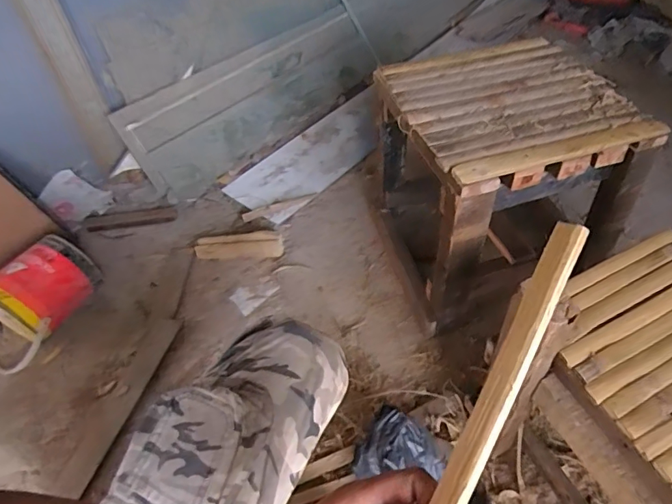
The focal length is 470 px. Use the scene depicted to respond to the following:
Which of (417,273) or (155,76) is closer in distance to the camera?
(417,273)

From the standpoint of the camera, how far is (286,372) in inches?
21.40

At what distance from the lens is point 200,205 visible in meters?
1.225

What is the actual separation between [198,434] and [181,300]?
1.899ft

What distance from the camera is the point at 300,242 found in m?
1.117

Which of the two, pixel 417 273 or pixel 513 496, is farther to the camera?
pixel 417 273

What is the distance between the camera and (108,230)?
3.831 feet

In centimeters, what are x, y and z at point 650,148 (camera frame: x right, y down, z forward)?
(50.7, -16.7, 70.7)

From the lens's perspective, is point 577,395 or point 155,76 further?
point 155,76

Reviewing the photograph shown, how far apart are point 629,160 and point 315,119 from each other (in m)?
0.960

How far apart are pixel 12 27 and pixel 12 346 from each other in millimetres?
629

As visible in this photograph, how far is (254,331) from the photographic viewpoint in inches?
23.62

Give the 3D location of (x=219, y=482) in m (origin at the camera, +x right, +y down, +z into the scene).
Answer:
(-0.111, 0.223, 0.480)

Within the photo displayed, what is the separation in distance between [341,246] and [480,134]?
1.562 feet

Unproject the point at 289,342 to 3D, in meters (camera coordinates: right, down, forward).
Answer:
(-0.054, 0.105, 0.565)

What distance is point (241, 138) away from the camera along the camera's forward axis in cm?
128.8

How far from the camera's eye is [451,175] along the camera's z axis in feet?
2.159

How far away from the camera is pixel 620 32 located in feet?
5.767

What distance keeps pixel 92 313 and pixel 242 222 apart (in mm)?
371

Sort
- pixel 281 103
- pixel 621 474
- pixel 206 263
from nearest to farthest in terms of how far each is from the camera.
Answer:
pixel 621 474 → pixel 206 263 → pixel 281 103

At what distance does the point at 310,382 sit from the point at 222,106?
96.6 cm

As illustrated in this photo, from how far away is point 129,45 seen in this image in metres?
1.117

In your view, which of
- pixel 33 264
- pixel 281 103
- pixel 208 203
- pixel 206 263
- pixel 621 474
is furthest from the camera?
pixel 281 103
